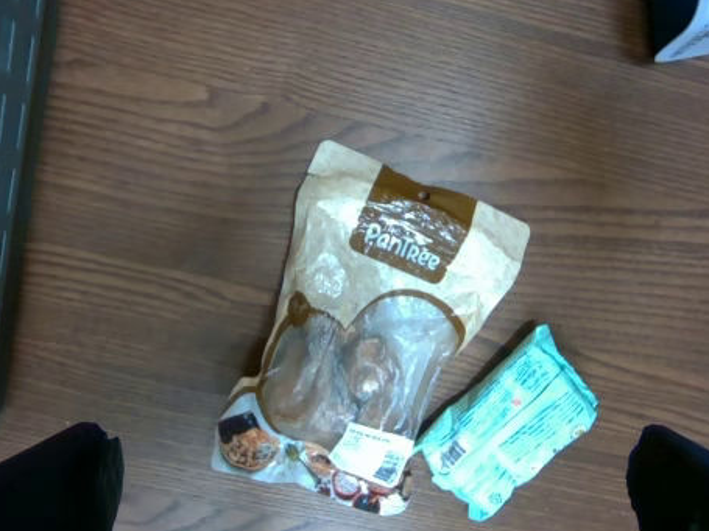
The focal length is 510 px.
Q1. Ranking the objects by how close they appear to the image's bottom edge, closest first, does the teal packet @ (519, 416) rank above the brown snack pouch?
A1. Yes

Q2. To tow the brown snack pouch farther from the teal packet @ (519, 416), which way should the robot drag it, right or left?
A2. Left

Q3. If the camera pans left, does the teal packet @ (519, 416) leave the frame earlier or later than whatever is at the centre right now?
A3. Earlier

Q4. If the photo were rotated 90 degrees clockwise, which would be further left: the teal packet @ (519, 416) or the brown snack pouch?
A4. The teal packet

